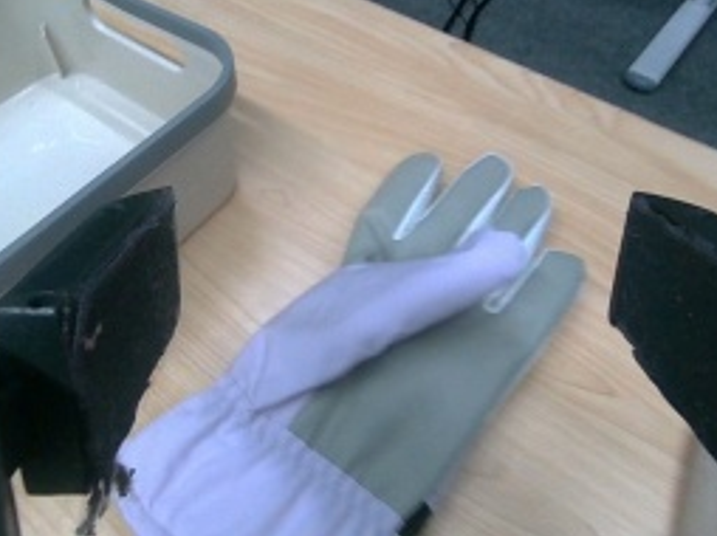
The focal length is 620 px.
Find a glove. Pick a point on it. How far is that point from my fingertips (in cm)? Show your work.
Where the fingertips would meet: at (383, 235), depth ≈ 11.2 cm
Glove: at (311, 449), depth ≈ 23.9 cm
Forward = object depth - fingertip depth = 23.9 - 11.2 = 12.7 cm
Right of the fingertips ≈ -1.8 cm
Down from the fingertips ≈ 9.1 cm
Straight-line distance = √(forward² + right² + down²) = √(12.7² + (-1.8)² + 9.1²) = 15.7 cm
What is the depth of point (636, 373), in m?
0.289
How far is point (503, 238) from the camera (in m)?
0.262
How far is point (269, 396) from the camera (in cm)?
24.9
